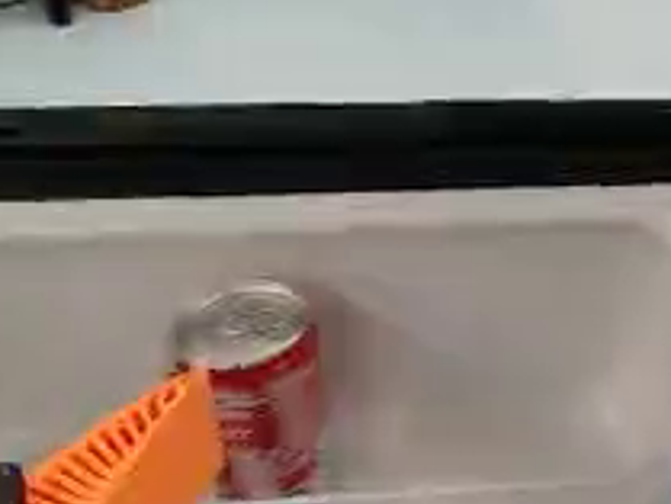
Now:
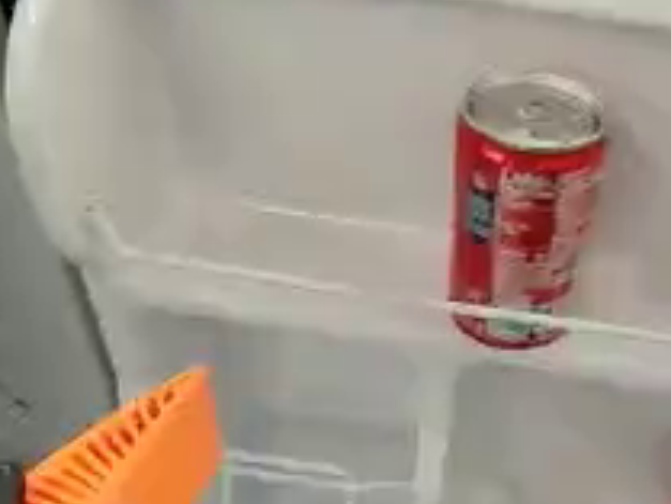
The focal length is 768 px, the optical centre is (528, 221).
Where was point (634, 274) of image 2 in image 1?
[401, 420]
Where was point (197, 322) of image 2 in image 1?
out of view
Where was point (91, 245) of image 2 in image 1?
out of view
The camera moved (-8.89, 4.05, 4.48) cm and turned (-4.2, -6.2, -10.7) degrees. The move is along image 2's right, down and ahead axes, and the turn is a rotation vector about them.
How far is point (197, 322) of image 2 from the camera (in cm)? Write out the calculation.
Same point in image 1: out of view, so can't triangulate
Estimated depth ≈ 33.8 cm
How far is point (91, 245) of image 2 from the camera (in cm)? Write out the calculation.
Same point in image 1: out of view, so can't triangulate
Estimated depth ≈ 30.3 cm
